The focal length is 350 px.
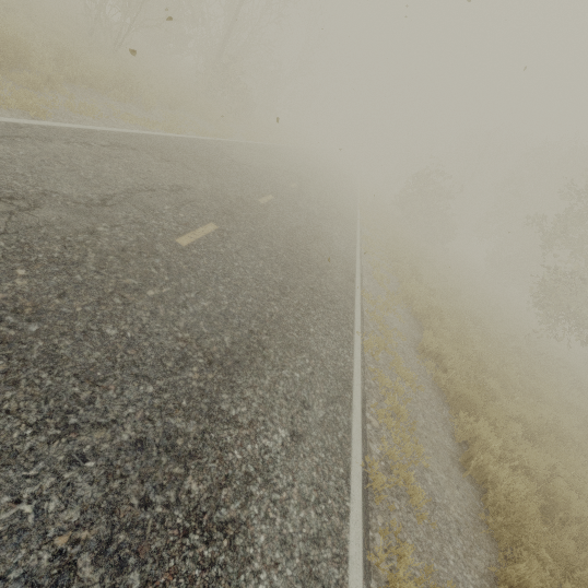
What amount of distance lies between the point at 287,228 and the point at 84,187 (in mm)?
5244

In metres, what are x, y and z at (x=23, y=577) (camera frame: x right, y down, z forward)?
(-1.45, 1.52, 2.01)

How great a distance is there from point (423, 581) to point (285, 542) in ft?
5.63

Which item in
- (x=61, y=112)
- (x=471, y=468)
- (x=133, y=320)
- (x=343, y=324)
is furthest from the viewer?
(x=61, y=112)

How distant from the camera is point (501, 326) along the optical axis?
1712 centimetres

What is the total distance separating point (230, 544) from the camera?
274cm

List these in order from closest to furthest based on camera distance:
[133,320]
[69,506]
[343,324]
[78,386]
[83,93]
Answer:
[69,506] → [78,386] → [133,320] → [343,324] → [83,93]

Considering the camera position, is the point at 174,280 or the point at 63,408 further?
the point at 174,280

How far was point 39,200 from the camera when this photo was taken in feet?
15.0

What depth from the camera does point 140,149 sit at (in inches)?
325

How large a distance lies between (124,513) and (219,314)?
2635 mm

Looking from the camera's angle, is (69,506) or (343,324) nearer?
(69,506)

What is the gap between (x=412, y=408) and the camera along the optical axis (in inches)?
251

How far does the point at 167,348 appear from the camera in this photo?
12.6ft

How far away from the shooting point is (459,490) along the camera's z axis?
526 cm

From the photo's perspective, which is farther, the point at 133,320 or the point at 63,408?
the point at 133,320

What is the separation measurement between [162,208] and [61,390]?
13.8ft

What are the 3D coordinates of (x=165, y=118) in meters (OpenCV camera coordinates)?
(-4.75, -6.54, 12.87)

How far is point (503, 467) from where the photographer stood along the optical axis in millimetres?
6114

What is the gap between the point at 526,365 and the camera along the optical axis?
13834mm

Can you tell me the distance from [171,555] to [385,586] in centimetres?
217

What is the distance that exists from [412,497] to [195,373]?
3152 mm
